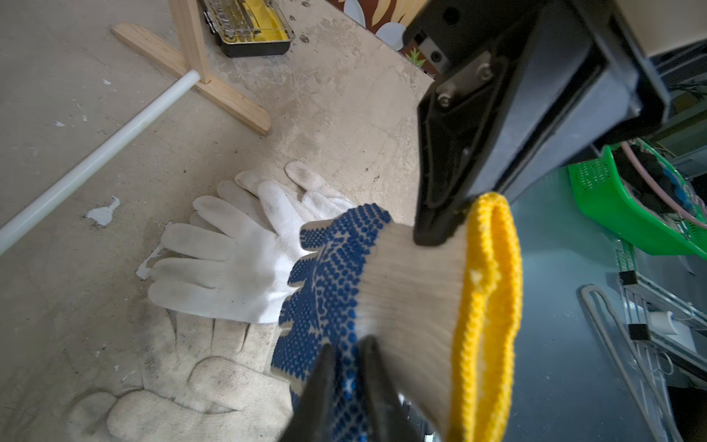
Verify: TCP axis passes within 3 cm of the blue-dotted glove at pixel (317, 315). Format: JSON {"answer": true}
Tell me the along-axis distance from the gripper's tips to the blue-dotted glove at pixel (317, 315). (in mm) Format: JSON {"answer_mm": 14}
